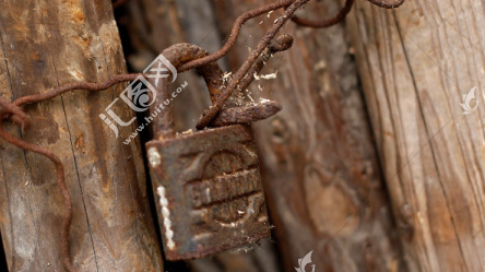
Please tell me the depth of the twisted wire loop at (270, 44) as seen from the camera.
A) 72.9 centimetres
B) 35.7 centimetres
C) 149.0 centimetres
B) 35.7 centimetres
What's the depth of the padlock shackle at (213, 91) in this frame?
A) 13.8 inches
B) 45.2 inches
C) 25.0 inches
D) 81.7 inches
A) 13.8 inches
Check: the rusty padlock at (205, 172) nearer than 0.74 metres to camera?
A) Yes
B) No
A) Yes
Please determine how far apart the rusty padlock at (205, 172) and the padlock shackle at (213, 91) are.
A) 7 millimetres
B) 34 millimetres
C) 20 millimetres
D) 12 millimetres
B) 34 millimetres
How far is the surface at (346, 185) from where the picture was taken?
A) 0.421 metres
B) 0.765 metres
A) 0.421 metres
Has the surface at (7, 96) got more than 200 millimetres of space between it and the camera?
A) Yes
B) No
A) Yes
